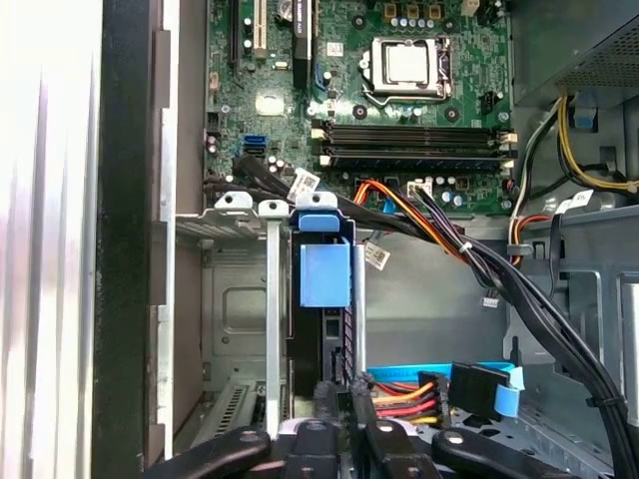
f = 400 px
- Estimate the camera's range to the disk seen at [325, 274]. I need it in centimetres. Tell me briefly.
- It's roughly 16.4 centimetres from the lens.
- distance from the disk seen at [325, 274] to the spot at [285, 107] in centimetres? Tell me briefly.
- It comes to 19.0 centimetres.
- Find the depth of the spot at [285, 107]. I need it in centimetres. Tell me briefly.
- That's 30.8 centimetres.
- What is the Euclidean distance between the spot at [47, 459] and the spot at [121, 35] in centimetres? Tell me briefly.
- It's about 32.1 centimetres.
